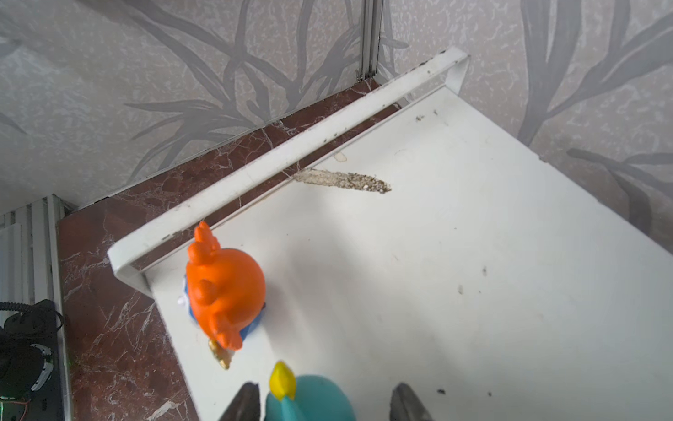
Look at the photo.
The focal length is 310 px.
Are the camera and point (x=569, y=278) separated by more than 30 cm?
No.
Which is closer to the camera if you compare point (x=422, y=296) and point (x=270, y=51)? Tell me briefly.
Point (x=422, y=296).
How much further away from here is point (x=271, y=54) than point (x=577, y=206)? Tell me briefly.
47.5 cm more distance.
What's the depth to point (x=98, y=229)? Tell me briefly.
Somewhere near 54.7 cm.
distance camera point (x=619, y=129)
Tell me briefly.
About 37.9 cm from the camera.
